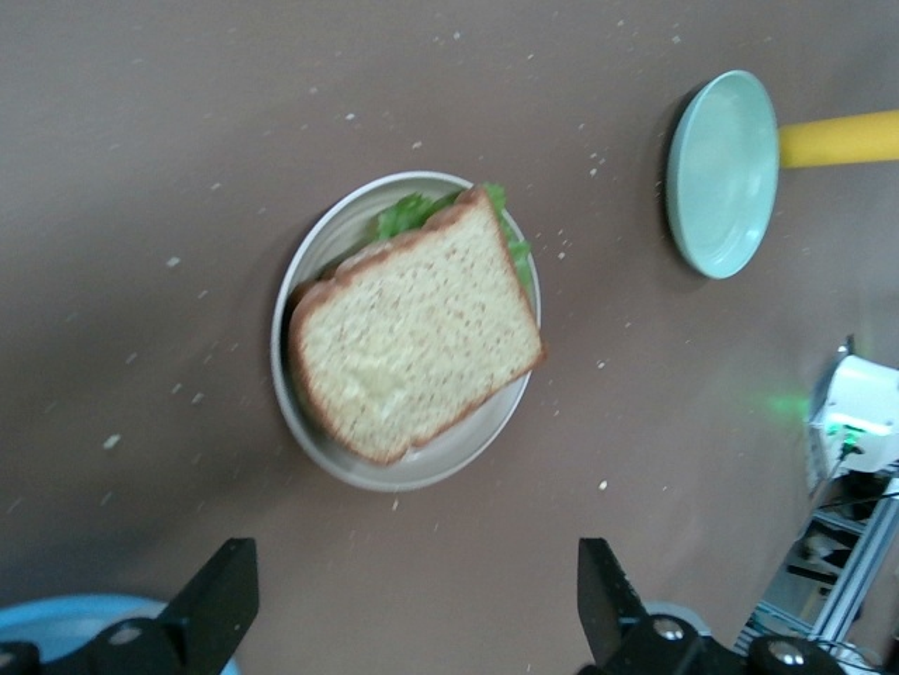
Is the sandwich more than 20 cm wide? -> no
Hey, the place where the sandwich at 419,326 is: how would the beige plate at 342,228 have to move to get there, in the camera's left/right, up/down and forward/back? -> right 4.4 cm, down 5.6 cm and back 1.6 cm
